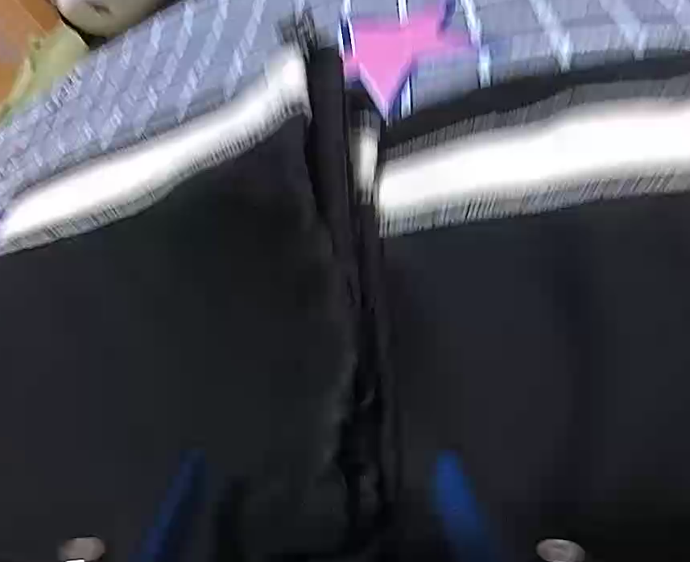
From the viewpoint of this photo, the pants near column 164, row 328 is 7.4 inches away.
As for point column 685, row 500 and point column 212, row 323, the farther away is point column 212, row 323.
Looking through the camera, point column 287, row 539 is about 4.9 inches away.
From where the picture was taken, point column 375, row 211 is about 7.4 inches away.
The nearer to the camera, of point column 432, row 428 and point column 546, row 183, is point column 432, row 428.
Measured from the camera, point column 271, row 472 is 5.4 inches away.
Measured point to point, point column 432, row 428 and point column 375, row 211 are 3.4 inches apart.
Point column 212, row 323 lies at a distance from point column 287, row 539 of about 3.4 inches.
